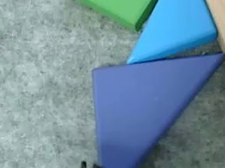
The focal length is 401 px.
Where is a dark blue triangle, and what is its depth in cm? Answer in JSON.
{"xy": [138, 106], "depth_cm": 13.8}
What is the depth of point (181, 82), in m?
0.139
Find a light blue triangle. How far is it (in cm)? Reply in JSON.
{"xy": [181, 12], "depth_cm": 14.4}
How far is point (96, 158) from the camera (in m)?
0.146
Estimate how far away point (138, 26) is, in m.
0.149
